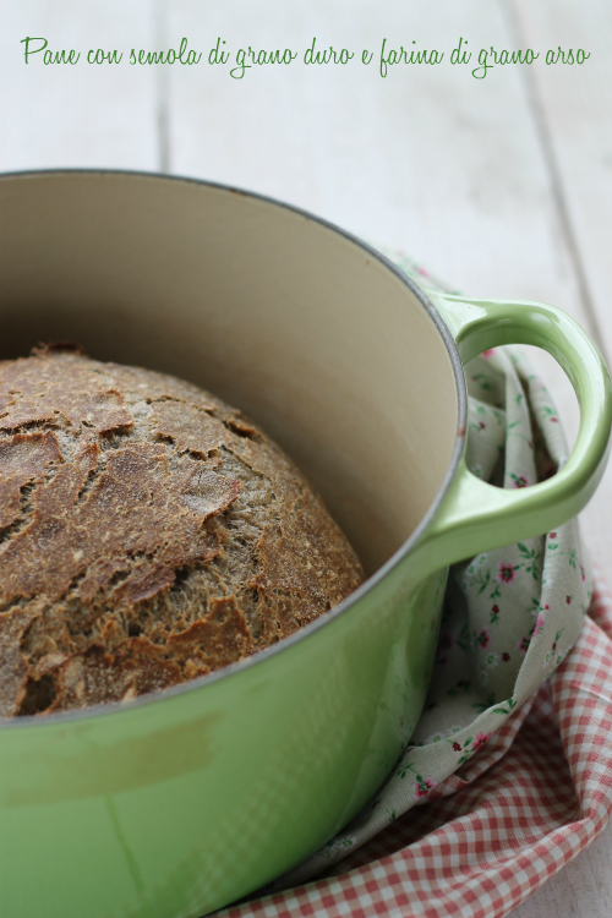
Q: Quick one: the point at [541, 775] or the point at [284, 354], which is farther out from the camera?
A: As for the point at [284, 354] and the point at [541, 775], the farther away is the point at [284, 354].
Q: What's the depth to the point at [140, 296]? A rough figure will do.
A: The scene depth at the point at [140, 296] is 59 cm.
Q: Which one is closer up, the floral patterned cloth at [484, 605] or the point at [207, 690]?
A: Comparing the floral patterned cloth at [484, 605] and the point at [207, 690], the smaller distance from the camera belongs to the point at [207, 690].
